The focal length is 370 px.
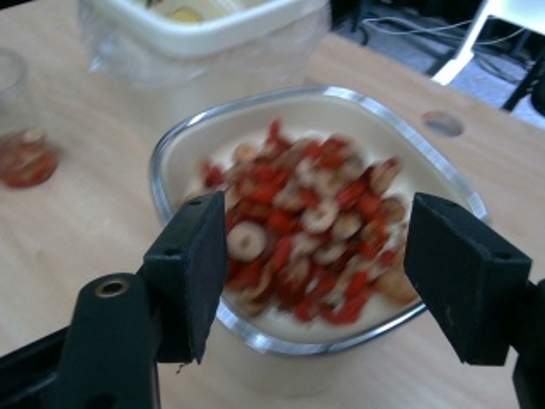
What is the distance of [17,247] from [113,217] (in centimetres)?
7.1

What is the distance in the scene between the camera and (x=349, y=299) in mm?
164

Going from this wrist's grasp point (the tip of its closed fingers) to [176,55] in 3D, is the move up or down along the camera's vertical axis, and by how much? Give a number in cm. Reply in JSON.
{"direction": "up", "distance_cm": 10.0}

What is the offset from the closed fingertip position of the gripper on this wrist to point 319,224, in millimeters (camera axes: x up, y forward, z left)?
(-2, 50, -9)

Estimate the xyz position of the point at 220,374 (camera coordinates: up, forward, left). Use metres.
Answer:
(-0.111, 0.242, 0.034)

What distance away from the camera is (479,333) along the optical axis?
0.071m

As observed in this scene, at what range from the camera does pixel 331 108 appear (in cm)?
22.8

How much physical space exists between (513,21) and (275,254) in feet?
6.042

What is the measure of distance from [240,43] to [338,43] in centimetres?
33.0

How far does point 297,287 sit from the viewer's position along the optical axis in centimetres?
16.0

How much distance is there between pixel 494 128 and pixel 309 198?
382mm

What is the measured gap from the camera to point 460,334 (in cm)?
7.5

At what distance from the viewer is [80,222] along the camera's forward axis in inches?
11.97

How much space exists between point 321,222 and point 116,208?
0.714ft

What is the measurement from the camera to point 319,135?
23.5 cm

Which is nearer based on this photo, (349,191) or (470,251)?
(470,251)

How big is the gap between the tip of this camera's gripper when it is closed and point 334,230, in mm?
55

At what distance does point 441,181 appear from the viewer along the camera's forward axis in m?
0.194

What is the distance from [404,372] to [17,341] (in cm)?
25.8

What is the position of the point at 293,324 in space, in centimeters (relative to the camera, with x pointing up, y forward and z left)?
(-5.0, 15.4, -0.9)

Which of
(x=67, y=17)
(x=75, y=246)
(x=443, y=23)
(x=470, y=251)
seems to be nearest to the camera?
(x=470, y=251)

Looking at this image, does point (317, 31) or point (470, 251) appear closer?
point (470, 251)

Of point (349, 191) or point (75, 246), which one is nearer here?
point (349, 191)

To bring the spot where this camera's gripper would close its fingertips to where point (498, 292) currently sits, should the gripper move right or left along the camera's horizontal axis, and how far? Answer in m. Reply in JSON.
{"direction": "right", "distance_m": 0.031}

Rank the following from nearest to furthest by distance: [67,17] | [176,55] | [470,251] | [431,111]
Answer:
[470,251] < [176,55] < [431,111] < [67,17]

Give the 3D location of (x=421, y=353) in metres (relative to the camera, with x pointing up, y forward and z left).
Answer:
(-0.106, 0.261, -0.106)

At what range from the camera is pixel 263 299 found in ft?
0.526
